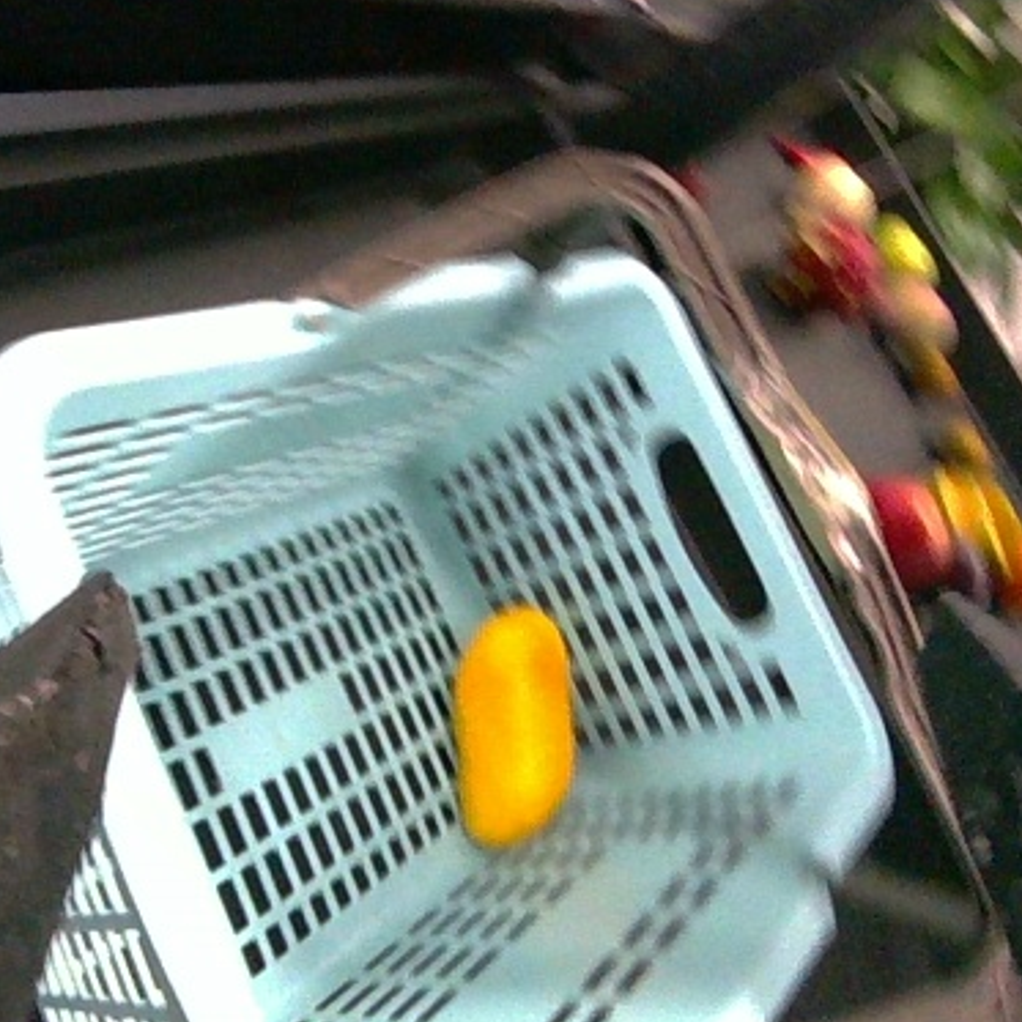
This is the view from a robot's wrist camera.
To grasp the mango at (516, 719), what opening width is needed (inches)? 2.6 in
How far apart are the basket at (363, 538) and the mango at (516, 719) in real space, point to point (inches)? 5.0 in
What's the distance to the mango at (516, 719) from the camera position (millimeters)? 556 mm
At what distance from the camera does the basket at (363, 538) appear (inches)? 23.6 in
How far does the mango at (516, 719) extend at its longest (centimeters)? 12.3 cm
